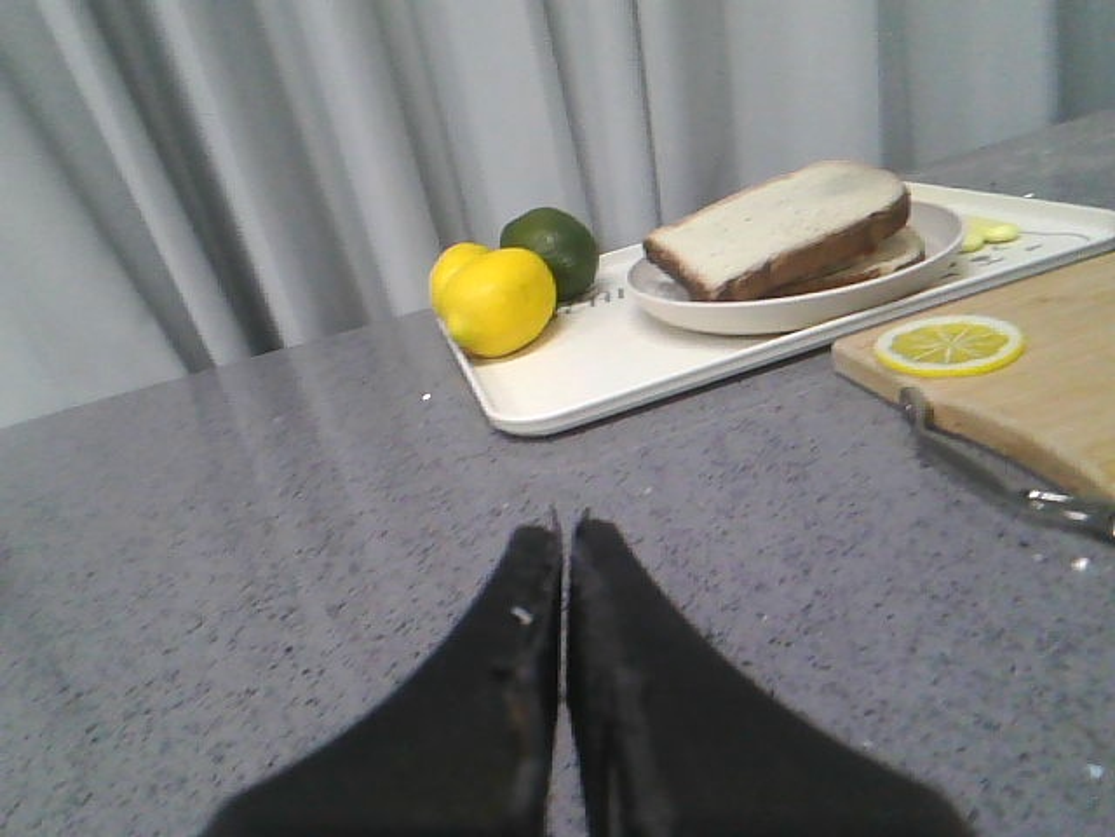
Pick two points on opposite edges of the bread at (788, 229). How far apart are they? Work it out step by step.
Actual span ≈ 13.8 cm
Opposite edges: (668, 275), (905, 185)
Apparent span = sqrt((905 - 668)^2 + (275 - 185)^2) = 254 px
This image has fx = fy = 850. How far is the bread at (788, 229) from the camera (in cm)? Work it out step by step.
Distance = focal length * actual span / apparent span = 850 * 13.8 / 254 = 46.2 cm
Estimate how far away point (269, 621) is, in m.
0.328
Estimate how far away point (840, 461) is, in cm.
33.7
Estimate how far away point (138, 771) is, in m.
0.268
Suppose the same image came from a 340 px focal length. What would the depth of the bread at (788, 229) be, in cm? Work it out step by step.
Distance = focal length * actual span / apparent span = 340 * 13.8 / 254 = 18.5 cm
